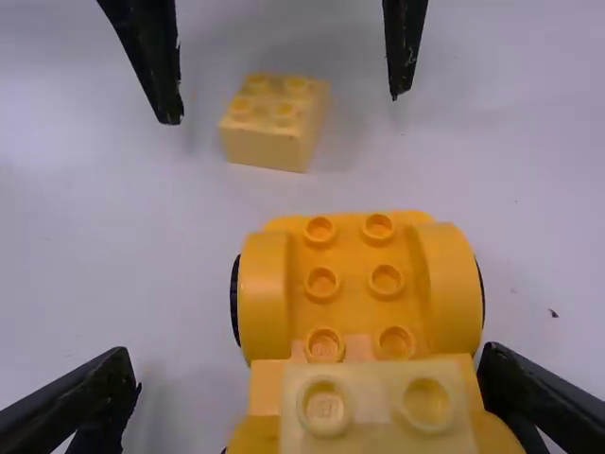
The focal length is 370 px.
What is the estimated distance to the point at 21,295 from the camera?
0.411ft

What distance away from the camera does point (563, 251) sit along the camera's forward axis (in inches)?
4.62

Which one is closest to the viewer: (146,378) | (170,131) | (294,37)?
(146,378)

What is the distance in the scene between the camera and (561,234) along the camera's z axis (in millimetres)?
121

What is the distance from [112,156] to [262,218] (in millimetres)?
78

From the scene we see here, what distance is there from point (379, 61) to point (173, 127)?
105 millimetres

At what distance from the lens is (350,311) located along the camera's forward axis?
0.09 metres

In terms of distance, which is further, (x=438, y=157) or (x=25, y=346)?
(x=438, y=157)

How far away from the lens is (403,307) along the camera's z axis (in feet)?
0.29

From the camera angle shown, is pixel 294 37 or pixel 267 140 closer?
pixel 267 140

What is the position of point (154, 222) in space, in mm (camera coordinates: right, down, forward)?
(-56, -3, 138)

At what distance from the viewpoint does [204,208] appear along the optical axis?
0.459 feet

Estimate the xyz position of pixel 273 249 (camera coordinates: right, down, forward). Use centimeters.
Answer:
(-0.7, 0.4, 9.1)

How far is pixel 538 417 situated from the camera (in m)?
0.07

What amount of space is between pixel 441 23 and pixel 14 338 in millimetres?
237

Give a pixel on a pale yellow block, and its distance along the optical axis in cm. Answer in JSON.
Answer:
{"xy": [378, 408], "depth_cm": 6.2}

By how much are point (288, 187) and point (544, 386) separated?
0.10 meters

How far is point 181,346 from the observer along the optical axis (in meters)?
0.11
